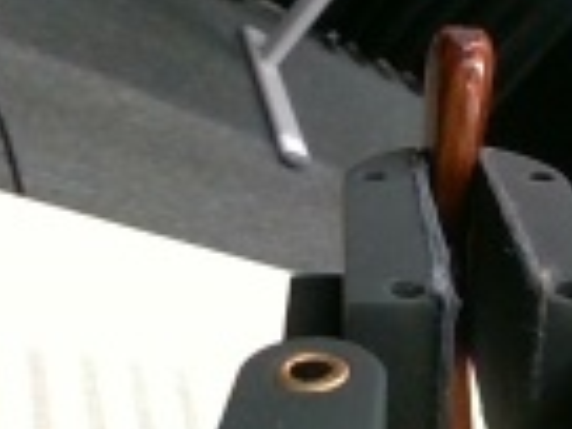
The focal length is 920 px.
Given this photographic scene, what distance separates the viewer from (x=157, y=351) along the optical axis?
1.373 feet

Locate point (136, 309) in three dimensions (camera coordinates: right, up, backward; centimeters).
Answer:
(-6.7, -4.3, -43.0)

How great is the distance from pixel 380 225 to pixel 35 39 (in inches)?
71.61

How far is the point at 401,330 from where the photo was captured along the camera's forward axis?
3.06 inches

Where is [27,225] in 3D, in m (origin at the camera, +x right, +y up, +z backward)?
(-0.115, -0.004, -0.425)

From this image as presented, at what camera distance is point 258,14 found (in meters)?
2.531

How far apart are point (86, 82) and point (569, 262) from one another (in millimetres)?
1794

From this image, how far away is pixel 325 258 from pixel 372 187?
1778mm

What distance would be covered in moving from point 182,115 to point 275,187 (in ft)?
0.805

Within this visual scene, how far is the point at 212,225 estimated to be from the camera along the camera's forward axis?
1.736 metres

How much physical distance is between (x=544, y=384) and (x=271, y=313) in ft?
1.350

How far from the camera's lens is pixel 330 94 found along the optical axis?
2.454 meters

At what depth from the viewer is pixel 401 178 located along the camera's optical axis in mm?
101

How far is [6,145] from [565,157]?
1021 mm

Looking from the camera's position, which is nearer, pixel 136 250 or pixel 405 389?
pixel 405 389

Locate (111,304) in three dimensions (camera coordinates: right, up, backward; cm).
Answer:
(-7.7, -4.0, -42.3)

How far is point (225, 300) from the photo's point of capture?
1.545 ft

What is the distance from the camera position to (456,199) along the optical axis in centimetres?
10.7

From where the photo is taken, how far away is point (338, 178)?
2.153 metres
